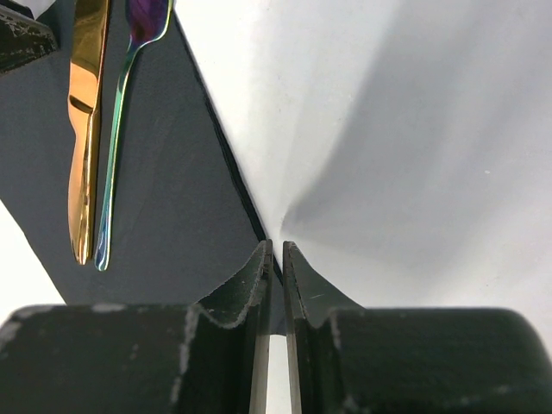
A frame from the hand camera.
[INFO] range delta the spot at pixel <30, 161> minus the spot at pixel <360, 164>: 82 millimetres.
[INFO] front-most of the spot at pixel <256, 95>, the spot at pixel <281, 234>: The spot at pixel <256, 95>.
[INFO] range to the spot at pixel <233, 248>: 180 millimetres.
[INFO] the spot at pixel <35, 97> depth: 196 millimetres.
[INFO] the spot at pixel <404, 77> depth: 120 millimetres.
